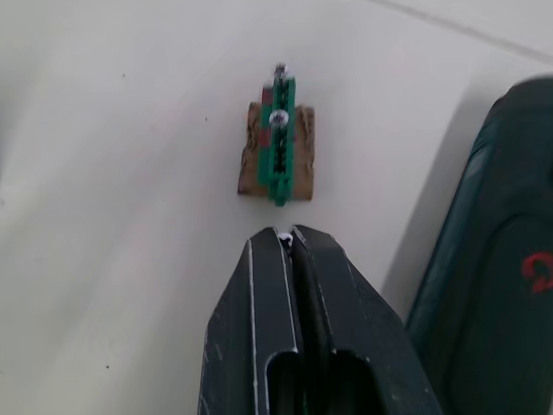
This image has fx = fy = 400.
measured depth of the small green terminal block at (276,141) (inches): 6
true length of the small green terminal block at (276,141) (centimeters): 5
